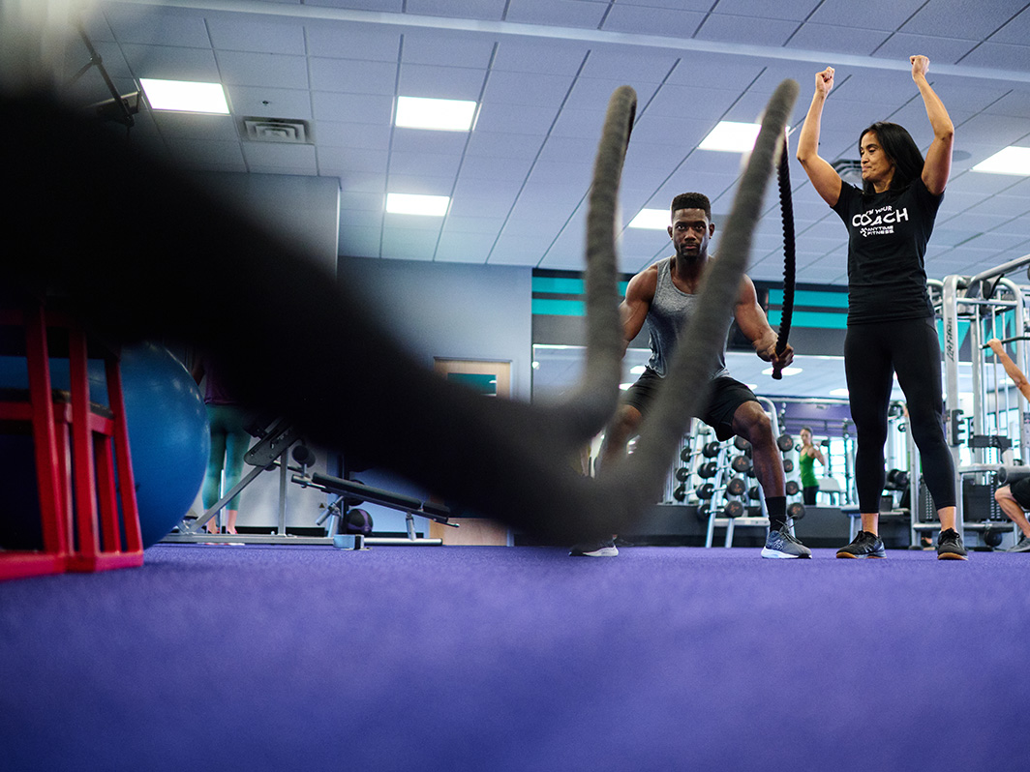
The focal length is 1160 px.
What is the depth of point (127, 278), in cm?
176.6
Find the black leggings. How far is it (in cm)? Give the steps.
Location: (919, 397)
Endpoints: (887, 323), (937, 506)
Size in the image = √((937 − 887)² + (506 − 323)²) = 190 px
Physical size ≈ 79.2 cm
Distance = focal length × physical size ÷ size in the image = 1160 × 79.2 ÷ 190 = 483.5 cm
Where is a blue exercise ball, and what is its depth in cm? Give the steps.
Location: (163, 435)
Endpoints: (153, 344), (169, 530)
Size in the image = √((169 − 153)² + (530 − 344)²) = 187 px
Physical size ≈ 56.1 cm
Distance = focal length × physical size ÷ size in the image = 1160 × 56.1 ÷ 187 = 348.0 cm
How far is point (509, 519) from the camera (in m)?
1.88
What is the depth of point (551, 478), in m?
1.88
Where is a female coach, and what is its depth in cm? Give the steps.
Location: (890, 300)
Endpoints: (883, 553), (911, 59)
Size in the image = √((911 − 883)² + (553 − 59)²) = 495 px
Physical size ≈ 206.0 cm
Distance = focal length × physical size ÷ size in the image = 1160 × 206.0 ÷ 495 = 482.7 cm
